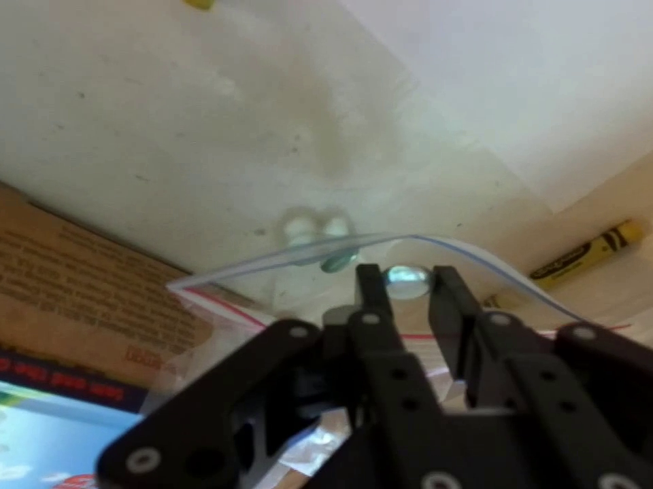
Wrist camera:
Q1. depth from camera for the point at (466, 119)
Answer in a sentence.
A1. The z-distance from the camera to the point at (466, 119) is 16cm.

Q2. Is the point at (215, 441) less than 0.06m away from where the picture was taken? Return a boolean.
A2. false

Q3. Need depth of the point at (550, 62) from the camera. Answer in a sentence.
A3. From where the picture was taken, the point at (550, 62) is about 15cm away.

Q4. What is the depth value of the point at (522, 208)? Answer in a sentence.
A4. The z-distance from the camera to the point at (522, 208) is 20cm.

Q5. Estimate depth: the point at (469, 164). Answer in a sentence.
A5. In camera coordinates, the point at (469, 164) has a depth of 18cm.

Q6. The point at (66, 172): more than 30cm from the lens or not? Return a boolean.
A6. false

